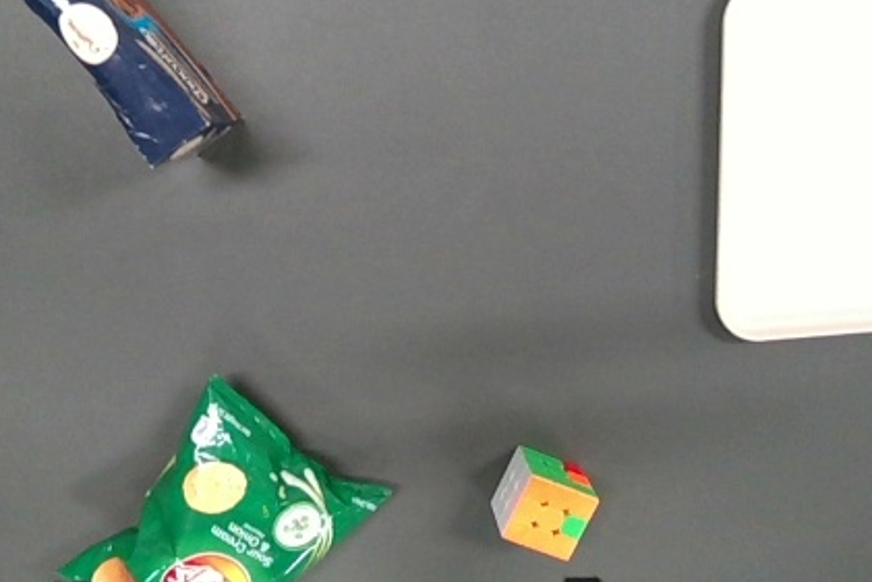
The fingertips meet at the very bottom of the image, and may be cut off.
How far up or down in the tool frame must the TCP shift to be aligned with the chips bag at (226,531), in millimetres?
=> Down by 154 millimetres.
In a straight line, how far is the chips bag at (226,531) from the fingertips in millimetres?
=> About 412 millimetres.
